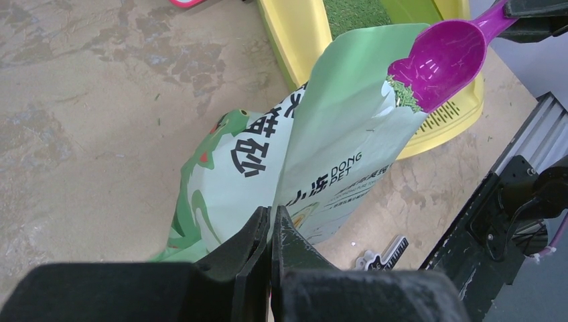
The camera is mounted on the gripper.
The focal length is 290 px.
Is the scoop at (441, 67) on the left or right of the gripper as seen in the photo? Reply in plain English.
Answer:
The lateral correction needed for the scoop at (441, 67) is to the right.
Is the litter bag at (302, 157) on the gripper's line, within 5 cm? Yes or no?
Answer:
yes
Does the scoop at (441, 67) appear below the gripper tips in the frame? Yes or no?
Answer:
No.
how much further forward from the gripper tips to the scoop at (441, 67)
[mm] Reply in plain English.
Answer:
The along-axis distance from the fingertips to the scoop at (441, 67) works out to 154 mm.
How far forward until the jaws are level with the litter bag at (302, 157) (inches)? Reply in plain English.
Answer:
Projected onto the approach axis, the distance from the fingertips to the litter bag at (302, 157) comes to 0.6 in.
